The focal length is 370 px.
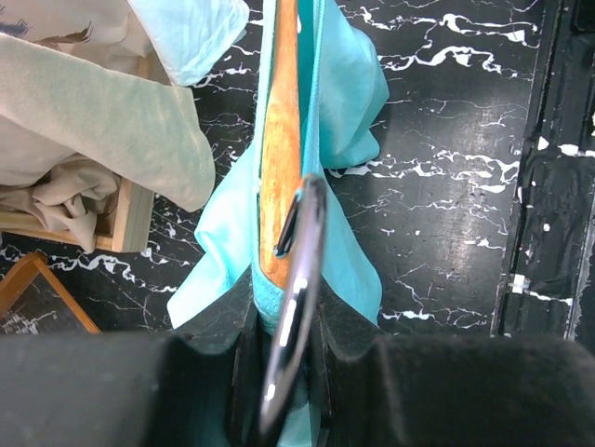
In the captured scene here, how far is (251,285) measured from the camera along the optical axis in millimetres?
116

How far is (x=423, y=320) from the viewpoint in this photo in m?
0.425

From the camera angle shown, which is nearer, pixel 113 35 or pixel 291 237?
pixel 291 237

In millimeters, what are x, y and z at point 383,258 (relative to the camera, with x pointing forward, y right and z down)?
(438, 111, 39)

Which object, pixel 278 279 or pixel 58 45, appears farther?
pixel 58 45

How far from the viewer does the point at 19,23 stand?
33.0 centimetres

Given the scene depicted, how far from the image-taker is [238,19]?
33.2 cm

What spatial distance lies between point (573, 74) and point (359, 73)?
0.922 feet

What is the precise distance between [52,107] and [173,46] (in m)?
0.116

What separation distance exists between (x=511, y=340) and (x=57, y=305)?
2.058ft

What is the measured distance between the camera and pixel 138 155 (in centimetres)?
26.9

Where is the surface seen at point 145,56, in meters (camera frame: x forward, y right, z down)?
(0.446, -0.179, -0.209)

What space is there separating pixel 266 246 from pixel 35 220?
443 mm

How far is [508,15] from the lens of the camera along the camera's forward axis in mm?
419

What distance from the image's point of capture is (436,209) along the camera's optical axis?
0.427m

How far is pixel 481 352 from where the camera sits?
0.032m

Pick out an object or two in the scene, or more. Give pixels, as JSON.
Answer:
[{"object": "metal hook", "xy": [297, 243]}]

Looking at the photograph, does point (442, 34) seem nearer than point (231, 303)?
No
